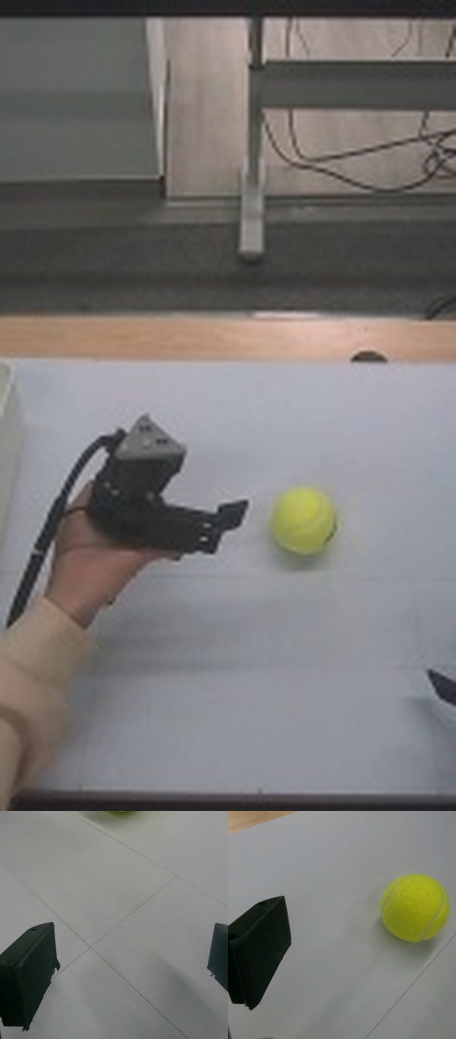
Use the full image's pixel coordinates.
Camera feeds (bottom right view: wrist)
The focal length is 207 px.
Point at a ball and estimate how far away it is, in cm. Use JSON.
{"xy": [415, 907], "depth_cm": 17.6}
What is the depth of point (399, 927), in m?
0.190
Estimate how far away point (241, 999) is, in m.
0.069
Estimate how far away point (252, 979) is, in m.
0.070
